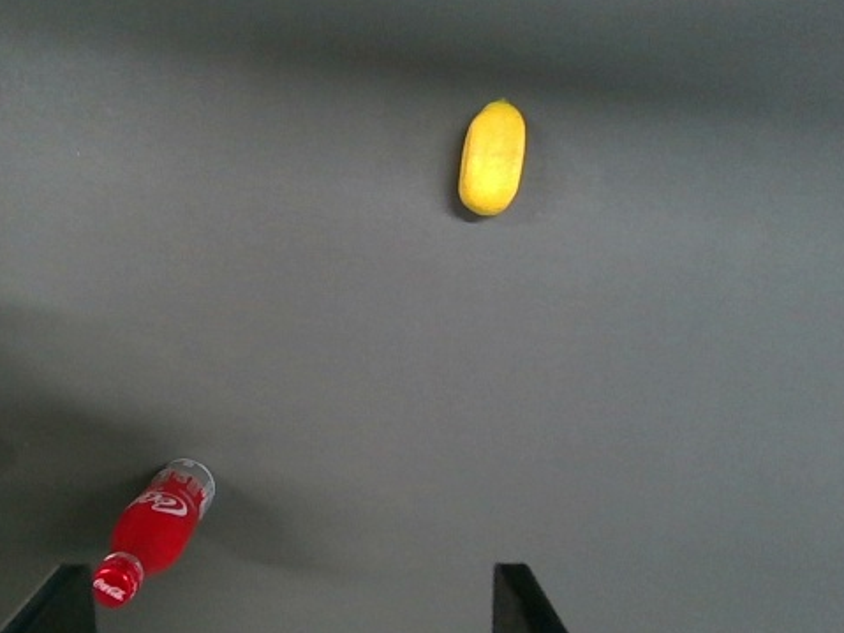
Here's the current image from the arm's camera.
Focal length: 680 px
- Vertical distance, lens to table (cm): 58.6
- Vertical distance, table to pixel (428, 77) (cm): 0.0
